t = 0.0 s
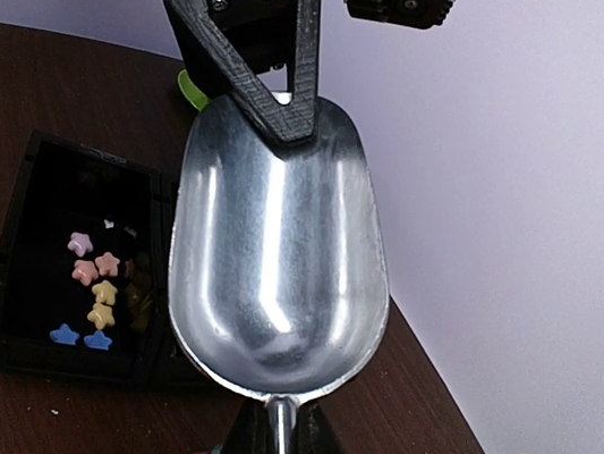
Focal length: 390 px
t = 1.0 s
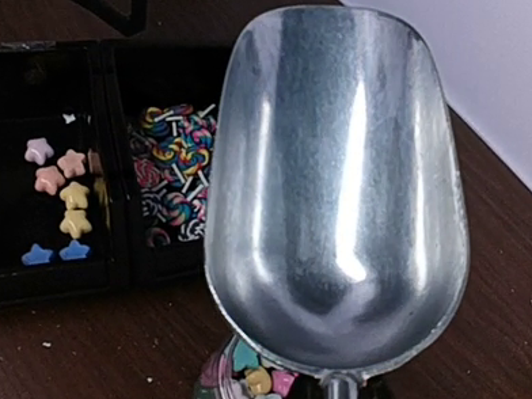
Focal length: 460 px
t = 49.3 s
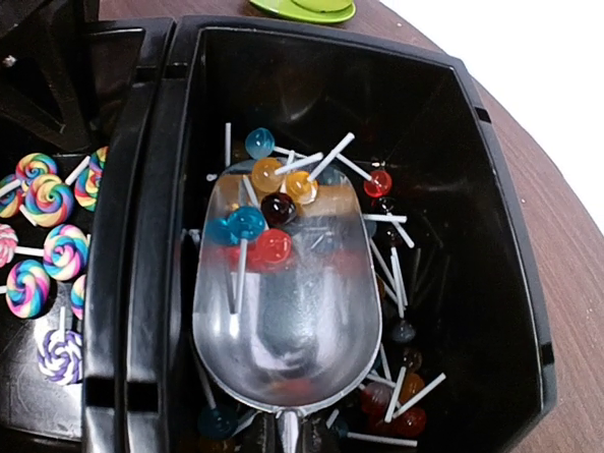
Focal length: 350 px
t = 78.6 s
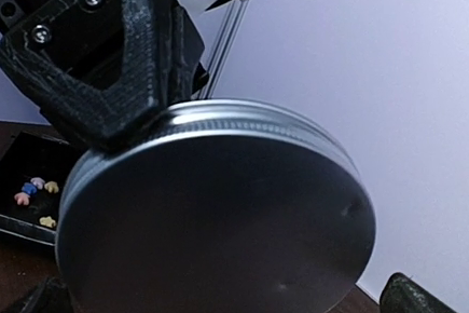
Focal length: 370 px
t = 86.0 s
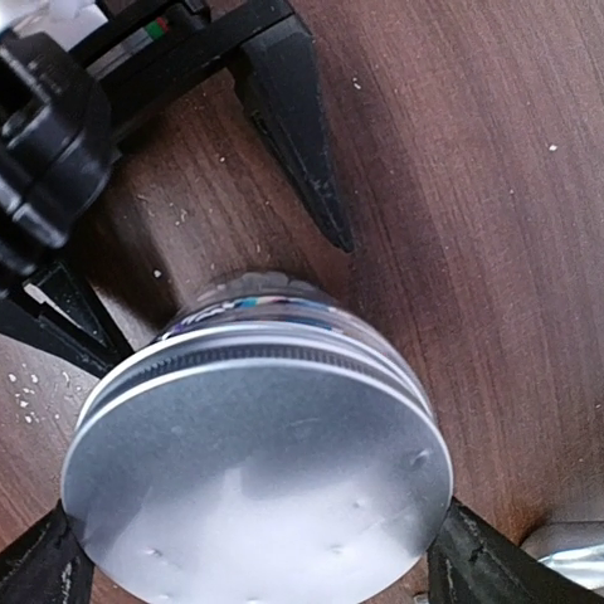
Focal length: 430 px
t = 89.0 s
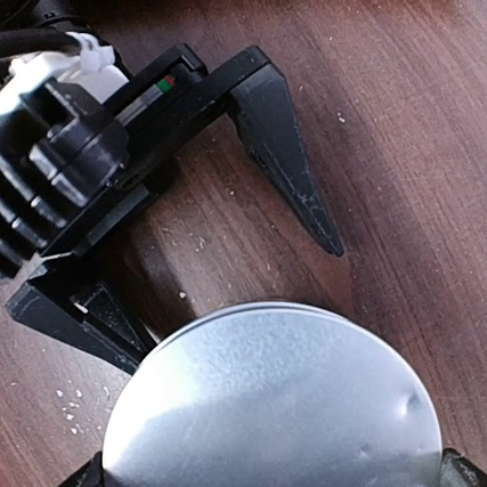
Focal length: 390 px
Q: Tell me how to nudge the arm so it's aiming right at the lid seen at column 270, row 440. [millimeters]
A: Left 2 mm / up 19 mm
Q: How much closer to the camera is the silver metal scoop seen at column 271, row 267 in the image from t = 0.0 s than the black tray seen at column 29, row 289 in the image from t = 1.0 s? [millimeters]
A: 111 mm
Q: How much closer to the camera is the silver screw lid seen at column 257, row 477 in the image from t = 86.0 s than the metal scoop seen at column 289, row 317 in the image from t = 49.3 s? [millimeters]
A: 39 mm
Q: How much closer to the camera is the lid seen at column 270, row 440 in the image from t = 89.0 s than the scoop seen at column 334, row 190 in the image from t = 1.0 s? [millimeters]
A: 26 mm
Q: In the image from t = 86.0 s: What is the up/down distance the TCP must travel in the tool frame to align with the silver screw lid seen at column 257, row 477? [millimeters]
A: Up 27 mm
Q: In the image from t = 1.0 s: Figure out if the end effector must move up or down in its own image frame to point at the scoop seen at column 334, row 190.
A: Up
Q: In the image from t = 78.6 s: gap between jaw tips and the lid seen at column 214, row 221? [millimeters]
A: Roughly 35 mm
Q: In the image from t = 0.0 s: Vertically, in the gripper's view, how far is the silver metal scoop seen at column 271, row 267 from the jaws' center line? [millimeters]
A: Up 25 mm
